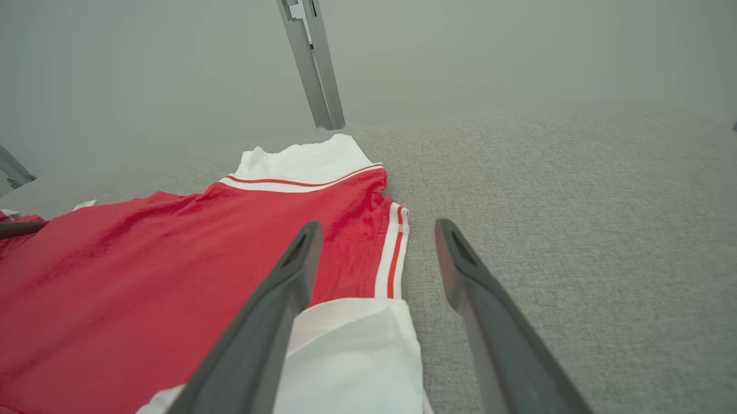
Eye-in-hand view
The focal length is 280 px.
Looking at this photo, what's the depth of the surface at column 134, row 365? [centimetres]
16.2 cm.

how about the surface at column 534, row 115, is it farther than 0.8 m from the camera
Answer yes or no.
No.

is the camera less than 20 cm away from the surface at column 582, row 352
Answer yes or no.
Yes.

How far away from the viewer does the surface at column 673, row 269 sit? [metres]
0.160 m.

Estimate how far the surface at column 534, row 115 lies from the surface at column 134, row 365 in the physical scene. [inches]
16.7 in.

